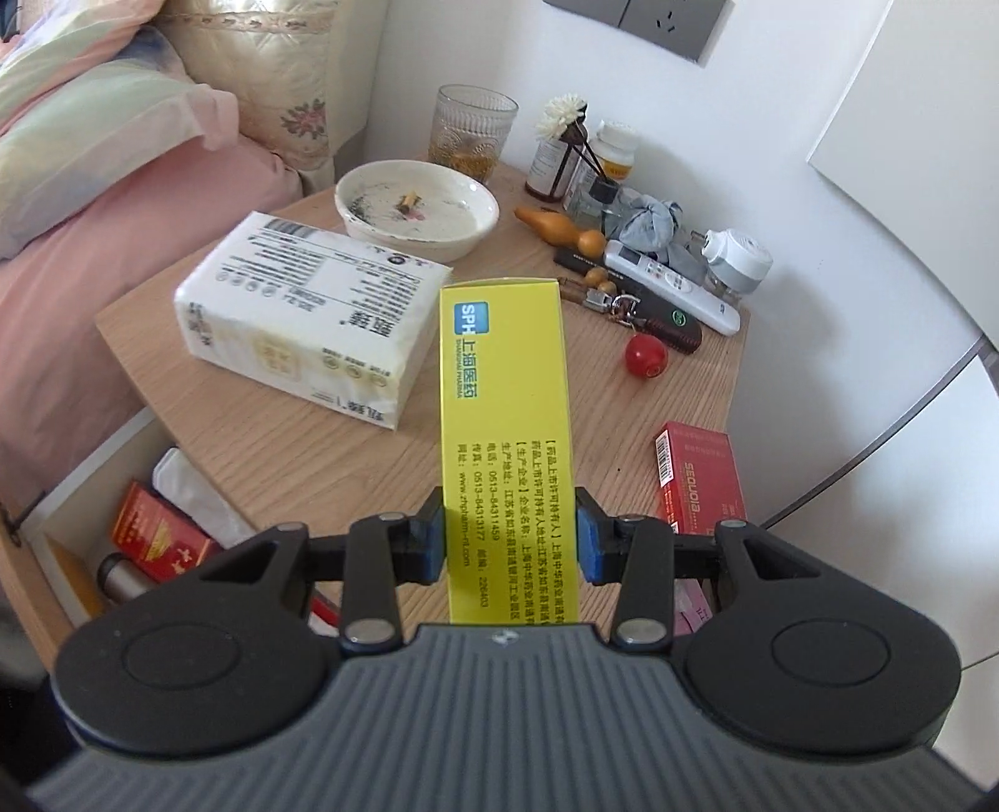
<question>If the gripper is at the image centre, which way, right or left, must it move in the image to get away from the white tissue pack?</question>
<answer>right</answer>
<question>On which side should I place a label so it sits over the white tissue pack, left or right?</question>
<answer>left</answer>
<question>Suppose the picture is shown in a mirror. Does the red box at column 698, row 480 then appear on the right?</question>
<answer>no</answer>
